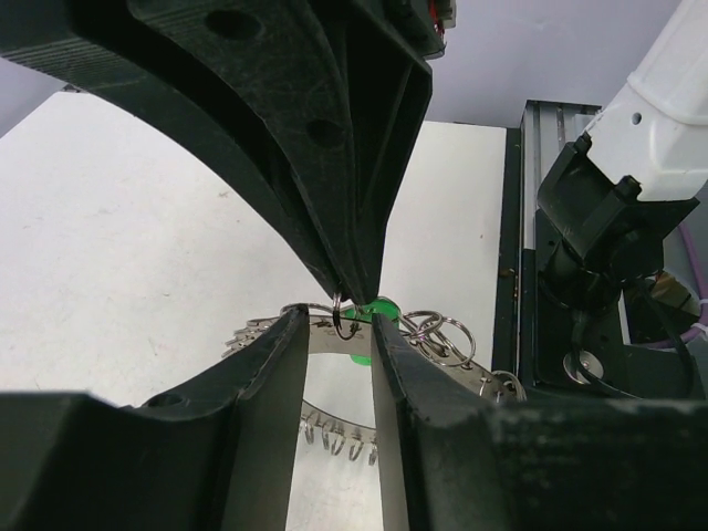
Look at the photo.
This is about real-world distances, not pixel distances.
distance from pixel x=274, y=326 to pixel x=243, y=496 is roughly 5.9 centimeters
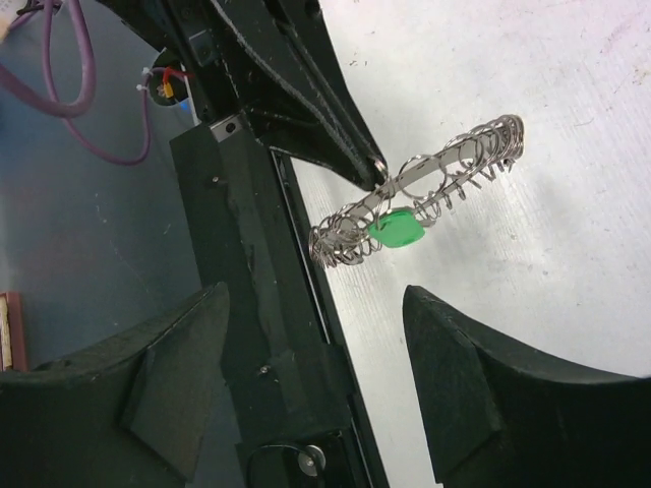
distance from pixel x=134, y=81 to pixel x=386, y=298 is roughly 48.8 centimeters
